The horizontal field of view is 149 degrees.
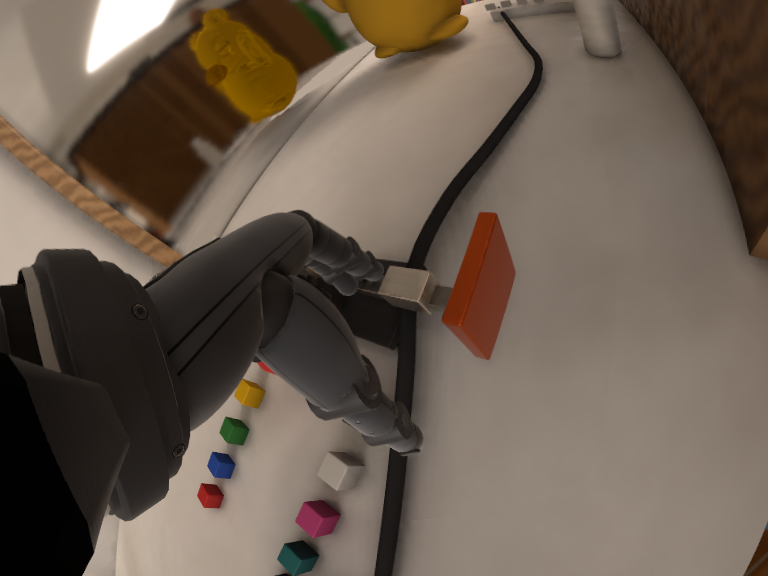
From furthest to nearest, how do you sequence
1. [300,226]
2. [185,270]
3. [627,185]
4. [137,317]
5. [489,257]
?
[627,185] > [489,257] > [300,226] > [185,270] > [137,317]

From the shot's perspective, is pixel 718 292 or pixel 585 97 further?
pixel 585 97

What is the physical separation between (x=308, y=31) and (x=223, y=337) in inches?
47.60

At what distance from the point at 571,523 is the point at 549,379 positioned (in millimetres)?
117

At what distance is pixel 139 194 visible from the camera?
536mm

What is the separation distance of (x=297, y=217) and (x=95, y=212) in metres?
0.72

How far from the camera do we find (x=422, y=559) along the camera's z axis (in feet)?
0.56

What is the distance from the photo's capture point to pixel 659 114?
8.64 inches

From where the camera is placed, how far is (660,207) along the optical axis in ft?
0.63

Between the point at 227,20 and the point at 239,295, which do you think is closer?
the point at 239,295

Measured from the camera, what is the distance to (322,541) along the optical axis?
0.707 feet

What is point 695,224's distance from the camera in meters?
0.16

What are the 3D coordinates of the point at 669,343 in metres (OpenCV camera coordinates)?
(0.221, 0.043, 0.150)

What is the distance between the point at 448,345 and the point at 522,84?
45.0cm

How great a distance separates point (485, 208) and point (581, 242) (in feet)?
0.37

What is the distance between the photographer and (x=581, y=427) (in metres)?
0.17

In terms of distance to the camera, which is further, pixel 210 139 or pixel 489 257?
pixel 210 139

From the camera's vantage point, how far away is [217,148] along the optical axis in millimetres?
674

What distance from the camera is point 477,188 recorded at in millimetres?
326

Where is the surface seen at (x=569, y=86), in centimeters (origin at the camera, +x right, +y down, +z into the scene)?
(29.0, -31.5, 32.3)

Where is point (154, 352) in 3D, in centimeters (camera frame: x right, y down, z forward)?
(-4.4, 1.2, 4.4)

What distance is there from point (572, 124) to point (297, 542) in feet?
1.92

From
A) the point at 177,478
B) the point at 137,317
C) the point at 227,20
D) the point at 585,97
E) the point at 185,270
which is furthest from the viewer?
the point at 227,20
